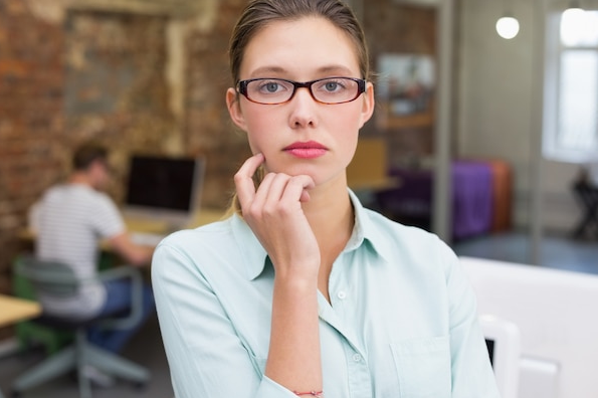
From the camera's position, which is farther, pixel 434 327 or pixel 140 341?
pixel 140 341

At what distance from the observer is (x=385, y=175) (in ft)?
20.8

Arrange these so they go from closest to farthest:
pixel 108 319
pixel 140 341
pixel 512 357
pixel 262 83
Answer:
pixel 262 83
pixel 512 357
pixel 108 319
pixel 140 341

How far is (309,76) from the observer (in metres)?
1.33

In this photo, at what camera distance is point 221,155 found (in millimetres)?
6528

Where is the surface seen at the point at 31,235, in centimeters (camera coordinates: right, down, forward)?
(-160, 22, 510)

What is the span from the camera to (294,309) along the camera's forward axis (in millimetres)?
1227

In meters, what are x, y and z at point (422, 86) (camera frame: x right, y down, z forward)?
(0.88, -0.80, 6.08)

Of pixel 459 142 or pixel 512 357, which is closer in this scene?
pixel 512 357

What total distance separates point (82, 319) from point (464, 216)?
2.80m

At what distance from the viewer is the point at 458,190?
236 inches

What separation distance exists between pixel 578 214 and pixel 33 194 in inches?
137

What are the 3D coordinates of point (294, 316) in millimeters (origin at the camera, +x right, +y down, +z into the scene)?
(-6, 168, 1224)

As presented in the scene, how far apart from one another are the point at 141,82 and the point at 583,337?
483 centimetres

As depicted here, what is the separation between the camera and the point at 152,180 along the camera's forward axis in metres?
5.27

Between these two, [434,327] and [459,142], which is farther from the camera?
[459,142]

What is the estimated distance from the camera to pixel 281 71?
1332 millimetres

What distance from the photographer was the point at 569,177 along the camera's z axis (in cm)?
563

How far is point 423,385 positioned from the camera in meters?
1.36

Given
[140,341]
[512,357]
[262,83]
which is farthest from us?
[140,341]

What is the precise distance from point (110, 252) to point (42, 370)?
1055 mm

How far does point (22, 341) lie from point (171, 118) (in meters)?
1.98

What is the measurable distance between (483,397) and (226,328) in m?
0.43
